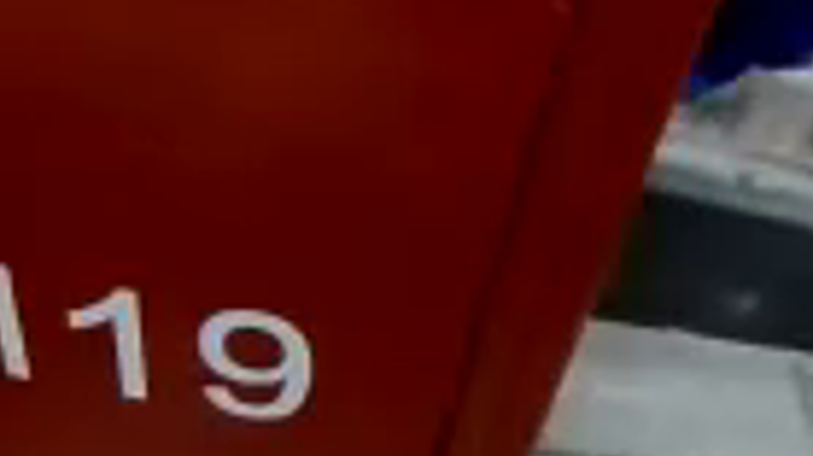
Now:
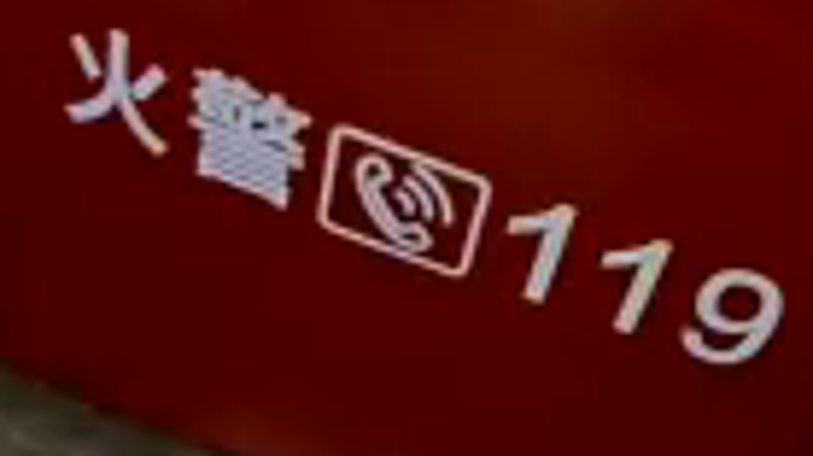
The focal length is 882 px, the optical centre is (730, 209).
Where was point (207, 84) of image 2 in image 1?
out of view
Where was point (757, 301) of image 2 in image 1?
[273, 342]
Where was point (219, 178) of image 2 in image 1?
out of view
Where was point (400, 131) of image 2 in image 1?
out of view
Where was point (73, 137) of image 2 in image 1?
out of view
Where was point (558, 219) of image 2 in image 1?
out of view
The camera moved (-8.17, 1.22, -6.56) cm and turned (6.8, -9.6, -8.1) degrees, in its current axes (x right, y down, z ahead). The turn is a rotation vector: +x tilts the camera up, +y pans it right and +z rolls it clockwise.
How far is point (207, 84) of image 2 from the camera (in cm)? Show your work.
In image 1: out of view, so can't triangulate
Depth ≈ 22.7 cm
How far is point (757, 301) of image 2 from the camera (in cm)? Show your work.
In image 1: (273, 342)
Lens distortion: too large to triangulate
Depth ≈ 25.7 cm
